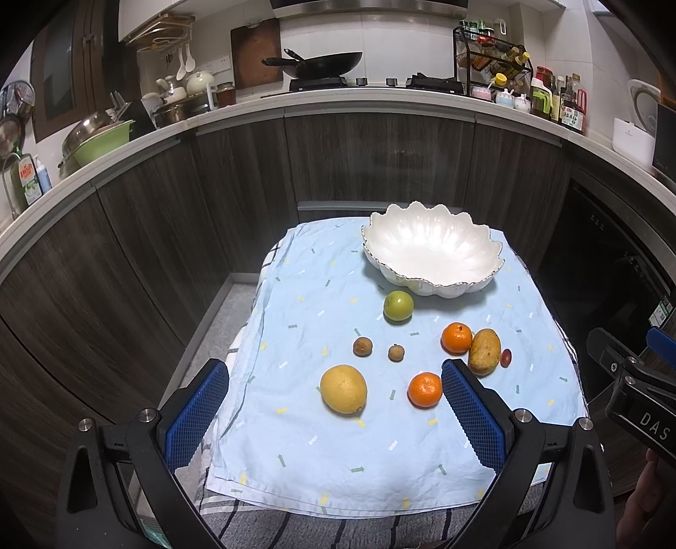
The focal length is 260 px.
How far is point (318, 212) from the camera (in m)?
0.893
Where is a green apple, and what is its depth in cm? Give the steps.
Position in the image: (397, 307)
Edge pixels: (398, 290), (398, 321)
Size in pixels = 321 − 290 = 31 px
Real size ≈ 4.7 cm
Depth = focal length × real size ÷ size in pixels = 260 × 4.7 ÷ 31 = 39.4 cm
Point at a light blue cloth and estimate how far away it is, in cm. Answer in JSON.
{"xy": [285, 452], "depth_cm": 26.0}
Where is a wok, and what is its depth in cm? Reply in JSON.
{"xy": [339, 63], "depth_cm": 68.7}
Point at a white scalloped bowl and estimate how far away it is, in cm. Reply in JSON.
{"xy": [428, 250], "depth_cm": 53.3}
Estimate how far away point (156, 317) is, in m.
0.696
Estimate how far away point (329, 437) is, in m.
0.275
